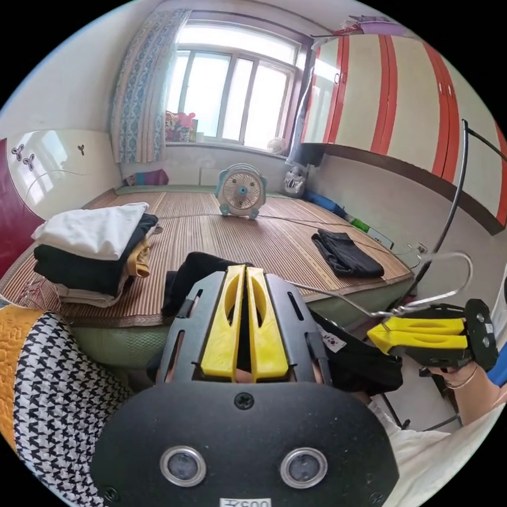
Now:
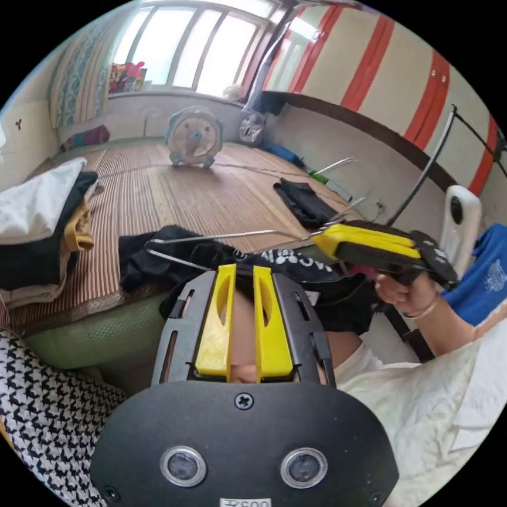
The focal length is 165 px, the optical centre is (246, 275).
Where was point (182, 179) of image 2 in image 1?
[229, 229]
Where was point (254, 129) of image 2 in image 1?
[297, 181]
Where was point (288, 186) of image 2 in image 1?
[325, 236]
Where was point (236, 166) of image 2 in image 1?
[279, 217]
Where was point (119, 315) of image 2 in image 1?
[159, 332]
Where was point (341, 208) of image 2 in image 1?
[381, 257]
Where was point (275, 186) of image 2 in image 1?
[313, 236]
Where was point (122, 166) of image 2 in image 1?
[178, 211]
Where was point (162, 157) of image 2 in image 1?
[214, 207]
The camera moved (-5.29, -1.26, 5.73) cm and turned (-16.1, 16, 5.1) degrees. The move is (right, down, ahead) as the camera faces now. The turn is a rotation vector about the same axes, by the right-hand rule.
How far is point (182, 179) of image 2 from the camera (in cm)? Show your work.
In image 1: (229, 229)
Lens distortion: too large to triangulate
Estimated depth: about 69.5 cm
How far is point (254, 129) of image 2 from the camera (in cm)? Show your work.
In image 1: (297, 181)
Lens distortion: too large to triangulate
Estimated depth: about 157.2 cm
